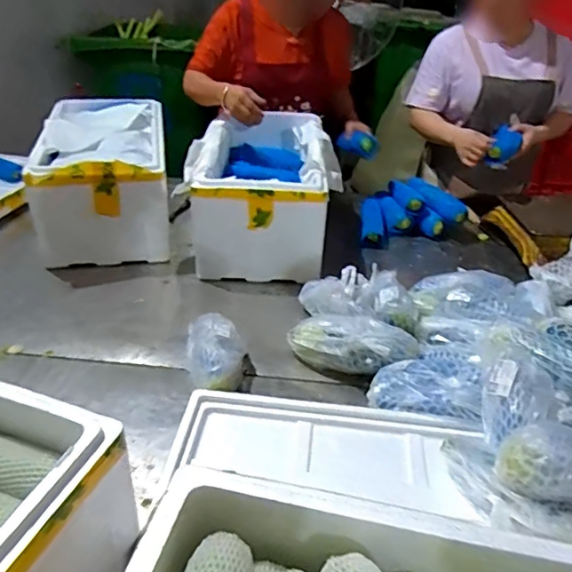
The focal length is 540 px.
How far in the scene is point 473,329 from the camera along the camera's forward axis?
0.98m

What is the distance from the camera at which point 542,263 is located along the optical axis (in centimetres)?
124.8

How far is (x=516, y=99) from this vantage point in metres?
1.42

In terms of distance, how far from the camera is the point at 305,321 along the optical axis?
1027mm

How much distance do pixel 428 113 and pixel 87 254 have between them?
960mm

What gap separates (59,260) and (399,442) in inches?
34.16

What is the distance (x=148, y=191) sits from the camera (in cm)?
121.5

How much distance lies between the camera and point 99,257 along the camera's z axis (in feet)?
4.19

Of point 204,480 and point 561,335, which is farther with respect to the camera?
point 561,335

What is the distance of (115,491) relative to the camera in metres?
0.60

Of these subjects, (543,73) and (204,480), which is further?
(543,73)

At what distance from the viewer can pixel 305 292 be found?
114.0cm

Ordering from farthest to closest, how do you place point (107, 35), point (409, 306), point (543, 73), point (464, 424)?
point (107, 35) → point (543, 73) → point (409, 306) → point (464, 424)

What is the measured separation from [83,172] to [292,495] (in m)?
0.87

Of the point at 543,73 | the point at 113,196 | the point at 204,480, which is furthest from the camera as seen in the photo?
the point at 543,73

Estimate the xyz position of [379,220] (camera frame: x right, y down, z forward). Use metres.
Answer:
(0.252, -0.175, 1.447)

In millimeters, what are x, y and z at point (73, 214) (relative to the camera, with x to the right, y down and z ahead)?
(-462, -155, 1189)

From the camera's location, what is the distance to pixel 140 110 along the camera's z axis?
4.792 ft

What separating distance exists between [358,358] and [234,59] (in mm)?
979

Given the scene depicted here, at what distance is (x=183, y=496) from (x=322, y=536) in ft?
0.46

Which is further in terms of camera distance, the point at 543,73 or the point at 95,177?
the point at 543,73

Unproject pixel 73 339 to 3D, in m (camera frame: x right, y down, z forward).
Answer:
(-0.413, 0.105, 1.064)

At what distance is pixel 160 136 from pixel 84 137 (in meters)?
0.19
